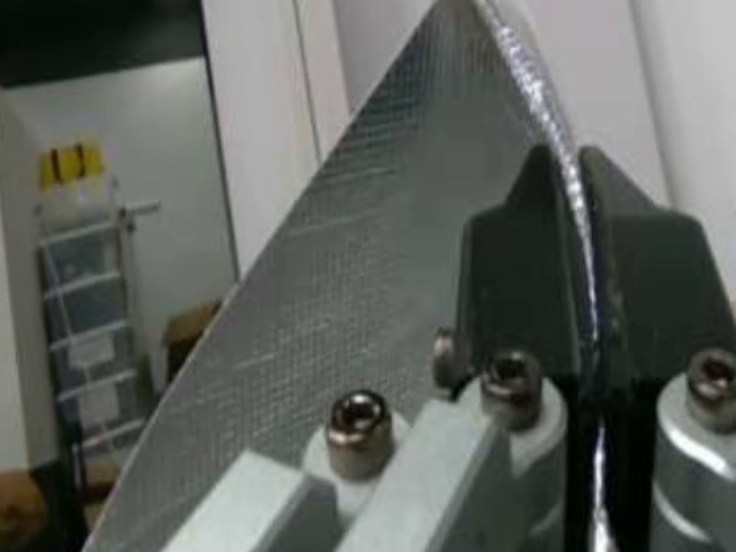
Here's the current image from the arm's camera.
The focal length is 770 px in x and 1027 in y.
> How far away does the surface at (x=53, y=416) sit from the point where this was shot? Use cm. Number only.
397.4
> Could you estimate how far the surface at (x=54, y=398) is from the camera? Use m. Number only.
4.054
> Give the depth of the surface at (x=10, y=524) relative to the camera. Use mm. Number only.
2588
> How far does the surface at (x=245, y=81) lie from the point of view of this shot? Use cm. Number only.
147.1
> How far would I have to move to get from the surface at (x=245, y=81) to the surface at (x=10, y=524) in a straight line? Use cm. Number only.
161.1
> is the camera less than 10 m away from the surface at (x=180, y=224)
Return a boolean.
true
